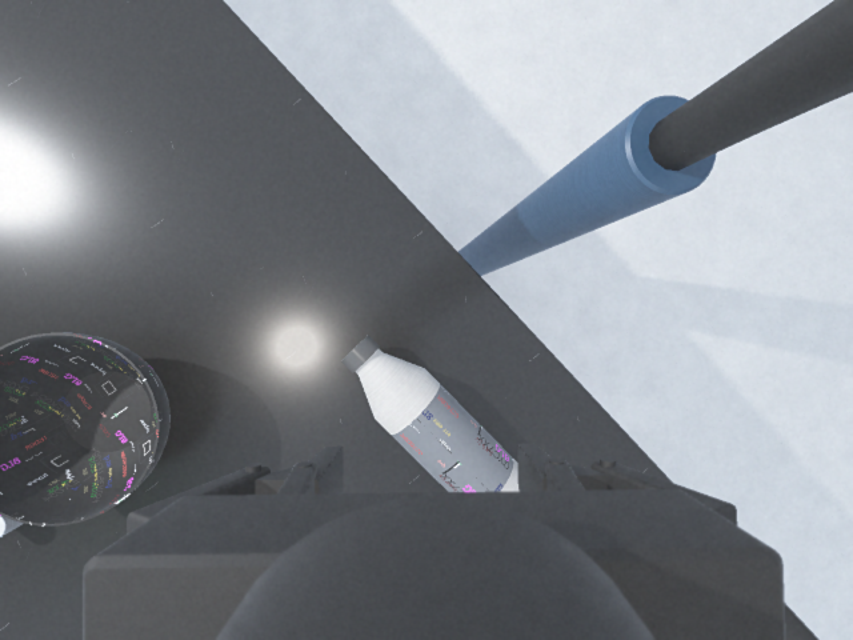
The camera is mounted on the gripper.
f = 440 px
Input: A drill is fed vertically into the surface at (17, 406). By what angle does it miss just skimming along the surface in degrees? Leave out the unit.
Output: 35
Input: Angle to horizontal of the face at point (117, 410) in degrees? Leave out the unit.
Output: 0
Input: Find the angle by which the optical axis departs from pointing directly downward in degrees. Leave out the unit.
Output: 7
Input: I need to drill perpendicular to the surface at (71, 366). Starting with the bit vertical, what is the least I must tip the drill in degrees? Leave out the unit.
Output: 44
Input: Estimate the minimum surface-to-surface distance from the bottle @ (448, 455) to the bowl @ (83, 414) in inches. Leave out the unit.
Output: 5.0
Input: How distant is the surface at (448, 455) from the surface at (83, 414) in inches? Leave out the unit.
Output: 11.3
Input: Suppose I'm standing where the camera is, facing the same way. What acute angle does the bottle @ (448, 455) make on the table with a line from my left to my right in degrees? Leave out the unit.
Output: 46
